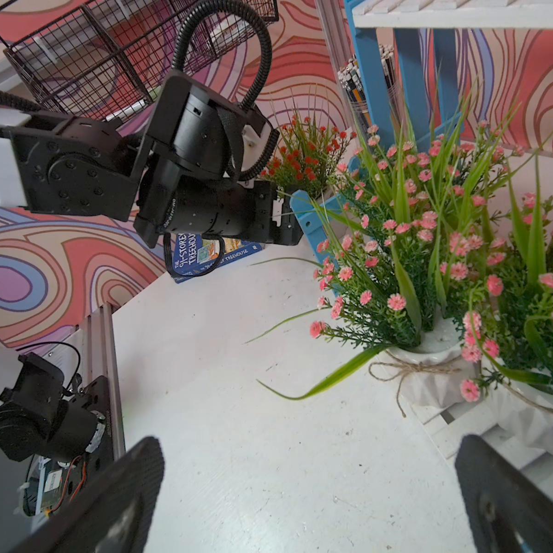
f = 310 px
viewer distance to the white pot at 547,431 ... 21.1 cm
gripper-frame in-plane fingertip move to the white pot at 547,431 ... right 15.9 cm, then down 9.5 cm
